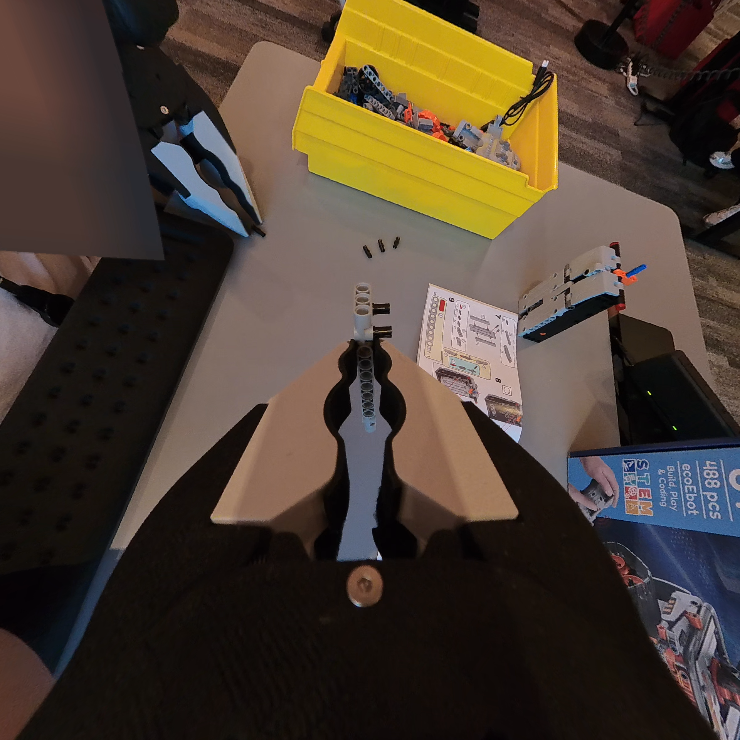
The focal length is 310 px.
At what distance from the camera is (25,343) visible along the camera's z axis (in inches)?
10.25

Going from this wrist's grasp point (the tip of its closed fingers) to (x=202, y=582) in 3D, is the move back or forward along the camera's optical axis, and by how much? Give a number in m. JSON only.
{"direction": "back", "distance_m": 0.099}

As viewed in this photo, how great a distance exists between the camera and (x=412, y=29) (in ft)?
1.297

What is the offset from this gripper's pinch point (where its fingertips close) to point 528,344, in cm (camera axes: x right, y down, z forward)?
(20.3, -1.9, 24.3)

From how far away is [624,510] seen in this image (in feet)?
0.916

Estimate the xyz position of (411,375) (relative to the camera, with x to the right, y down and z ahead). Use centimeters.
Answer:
(1.4, 0.2, 10.7)

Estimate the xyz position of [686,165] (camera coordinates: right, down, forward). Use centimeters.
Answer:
(209.1, -134.9, 205.3)

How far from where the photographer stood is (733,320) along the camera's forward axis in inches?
66.29

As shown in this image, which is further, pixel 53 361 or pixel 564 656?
pixel 53 361

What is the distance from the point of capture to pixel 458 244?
0.418 metres

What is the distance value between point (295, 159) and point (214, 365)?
0.286 metres

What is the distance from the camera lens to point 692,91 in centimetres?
211.9

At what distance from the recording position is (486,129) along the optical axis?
471mm

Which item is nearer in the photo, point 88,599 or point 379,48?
point 88,599

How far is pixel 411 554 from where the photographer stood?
27.9 centimetres

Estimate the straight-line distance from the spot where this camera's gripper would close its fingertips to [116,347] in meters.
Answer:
0.240

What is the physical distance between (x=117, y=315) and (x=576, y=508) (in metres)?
0.343

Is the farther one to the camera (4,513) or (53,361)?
(53,361)

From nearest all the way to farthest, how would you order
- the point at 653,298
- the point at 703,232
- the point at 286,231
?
the point at 286,231 < the point at 653,298 < the point at 703,232

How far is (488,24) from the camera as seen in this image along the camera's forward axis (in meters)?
1.997

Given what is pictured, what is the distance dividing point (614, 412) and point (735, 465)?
0.624 feet

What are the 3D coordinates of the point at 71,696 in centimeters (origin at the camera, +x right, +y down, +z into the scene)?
(-4.1, 4.5, 4.2)

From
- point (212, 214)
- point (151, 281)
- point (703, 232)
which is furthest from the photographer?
point (703, 232)

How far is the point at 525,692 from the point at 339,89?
593 mm

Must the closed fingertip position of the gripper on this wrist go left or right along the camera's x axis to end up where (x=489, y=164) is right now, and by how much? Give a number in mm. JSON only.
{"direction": "right", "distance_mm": 128}

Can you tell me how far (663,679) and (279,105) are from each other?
0.569 meters

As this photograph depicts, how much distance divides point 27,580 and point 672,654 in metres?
0.446
